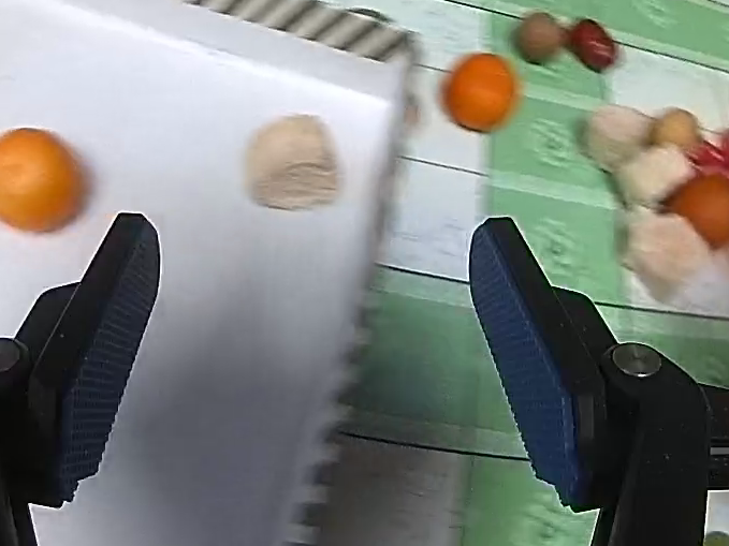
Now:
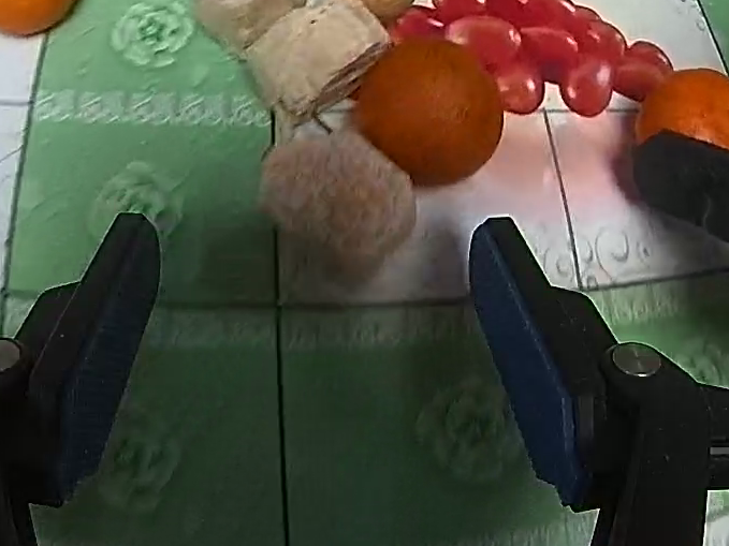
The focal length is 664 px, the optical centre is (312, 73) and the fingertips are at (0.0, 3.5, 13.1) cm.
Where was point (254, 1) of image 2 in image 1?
[631, 140]
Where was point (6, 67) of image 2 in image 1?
[464, 148]
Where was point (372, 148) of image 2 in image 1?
[689, 226]
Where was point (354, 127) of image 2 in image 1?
[678, 215]
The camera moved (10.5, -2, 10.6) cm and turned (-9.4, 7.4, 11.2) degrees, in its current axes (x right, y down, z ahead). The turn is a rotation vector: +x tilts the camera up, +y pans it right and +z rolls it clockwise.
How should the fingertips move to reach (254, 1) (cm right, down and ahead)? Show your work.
In image 1: (631, 140)
Lens distortion: too large to triangulate
Depth ≈ 14.6 cm
Right of the camera = (x - centre x) · depth / focal length = (254 - 312) · 14.6 / 664 = -1.3 cm
Down from the camera = (y - centre y) · depth / focal length = (1 - 73) · 14.6 / 664 = -1.6 cm
From the fingertips = (right, down, depth) - fingertips = (-1.3, -1.6, 14.6) - (0.0, 3.5, 13.1) = (-1.3, -5.1, 1.5) cm
Is that point where the fingertips would close? no
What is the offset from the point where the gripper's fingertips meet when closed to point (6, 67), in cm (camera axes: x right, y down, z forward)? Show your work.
In image 1: (464, 148)
Lens distortion: too large to triangulate
Depth ≈ 15.5 cm
Right of the camera ≈ -7.7 cm
Down from the camera ≈ -0.2 cm
From the fingertips = (right, down, depth) - fingertips = (-7.7, -0.2, 15.5) - (0.0, 3.5, 13.1) = (-7.7, -3.7, 2.4) cm
Is that point where the fingertips would close? no
